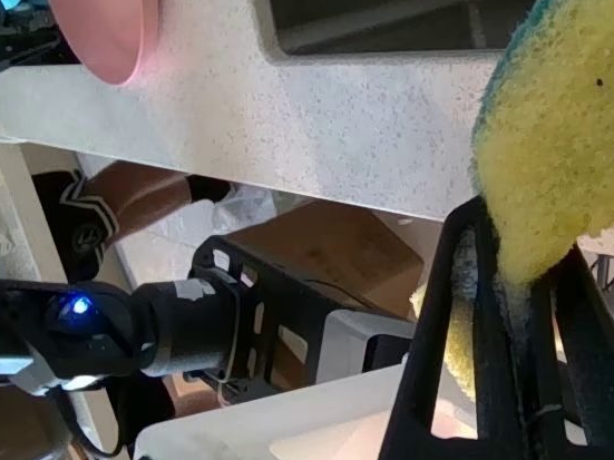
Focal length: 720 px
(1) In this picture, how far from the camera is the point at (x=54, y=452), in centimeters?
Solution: 146.2 centimeters
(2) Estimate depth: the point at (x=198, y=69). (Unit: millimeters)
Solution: 624 millimeters
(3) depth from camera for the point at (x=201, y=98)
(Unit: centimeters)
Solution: 63.7 centimeters
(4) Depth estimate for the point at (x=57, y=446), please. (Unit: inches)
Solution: 57.8 inches
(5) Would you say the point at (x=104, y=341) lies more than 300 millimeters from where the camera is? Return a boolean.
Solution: true
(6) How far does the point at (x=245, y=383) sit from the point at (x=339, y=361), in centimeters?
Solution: 14.9 centimeters
